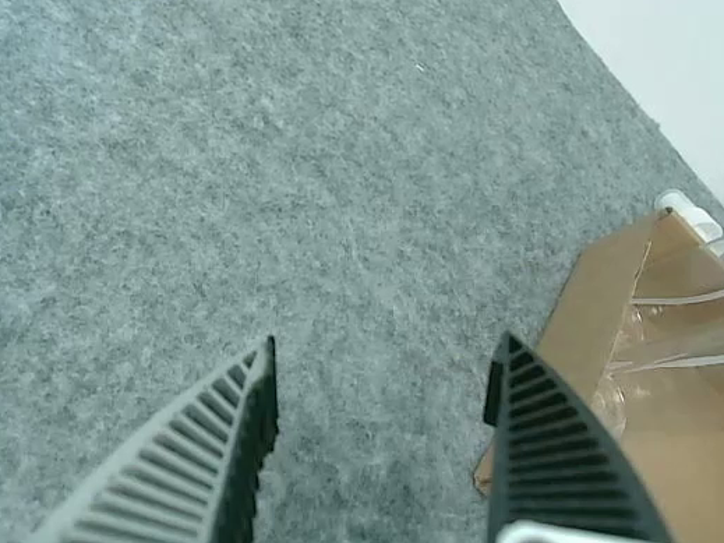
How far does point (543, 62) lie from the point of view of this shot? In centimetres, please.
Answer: 40.1
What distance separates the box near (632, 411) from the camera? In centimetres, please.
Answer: 32.4
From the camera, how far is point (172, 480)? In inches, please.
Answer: 3.6
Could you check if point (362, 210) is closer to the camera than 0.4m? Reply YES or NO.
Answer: YES.
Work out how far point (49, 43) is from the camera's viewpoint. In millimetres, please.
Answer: 242
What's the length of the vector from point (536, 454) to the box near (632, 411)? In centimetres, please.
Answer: 25.3
